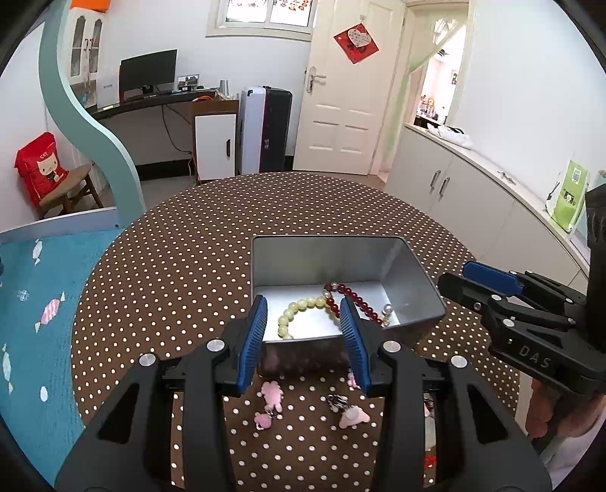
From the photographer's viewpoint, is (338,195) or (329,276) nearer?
(329,276)

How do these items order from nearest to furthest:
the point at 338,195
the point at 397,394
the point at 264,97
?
1. the point at 397,394
2. the point at 338,195
3. the point at 264,97

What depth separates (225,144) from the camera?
134.7 cm

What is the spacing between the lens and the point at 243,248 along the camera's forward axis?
268 millimetres

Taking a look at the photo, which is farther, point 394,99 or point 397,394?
point 394,99

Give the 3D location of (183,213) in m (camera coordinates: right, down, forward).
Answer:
(-0.174, -0.044, 0.303)

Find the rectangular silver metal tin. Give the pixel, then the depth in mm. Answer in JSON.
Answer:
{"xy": [342, 265], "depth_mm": 225}

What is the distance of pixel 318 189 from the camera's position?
1.348ft

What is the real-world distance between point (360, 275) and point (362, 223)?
128 mm

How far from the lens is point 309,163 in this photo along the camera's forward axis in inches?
84.57

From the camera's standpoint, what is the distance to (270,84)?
5.330ft

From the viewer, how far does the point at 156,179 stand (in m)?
1.80

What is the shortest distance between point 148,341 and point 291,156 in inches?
85.92

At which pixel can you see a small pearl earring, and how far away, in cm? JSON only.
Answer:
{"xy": [387, 310], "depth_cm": 21.4}

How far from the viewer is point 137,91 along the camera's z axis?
1.23 m

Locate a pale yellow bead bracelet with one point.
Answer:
(299, 312)

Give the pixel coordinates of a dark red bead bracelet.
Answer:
(355, 298)

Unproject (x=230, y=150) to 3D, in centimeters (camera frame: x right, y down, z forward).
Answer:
(-48.0, -61.2, 138.9)

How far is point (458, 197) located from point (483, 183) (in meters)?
0.15

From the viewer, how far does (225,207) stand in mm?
329

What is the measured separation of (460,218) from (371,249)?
91.5 centimetres
